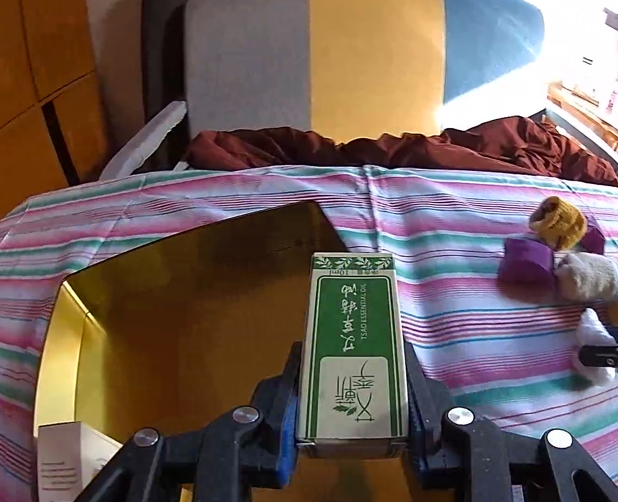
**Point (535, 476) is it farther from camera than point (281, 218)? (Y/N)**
N

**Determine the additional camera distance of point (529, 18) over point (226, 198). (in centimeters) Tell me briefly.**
Close to 26.0 centimeters.

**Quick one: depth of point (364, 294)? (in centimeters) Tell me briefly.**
It's roughly 10.9 centimeters from the lens.

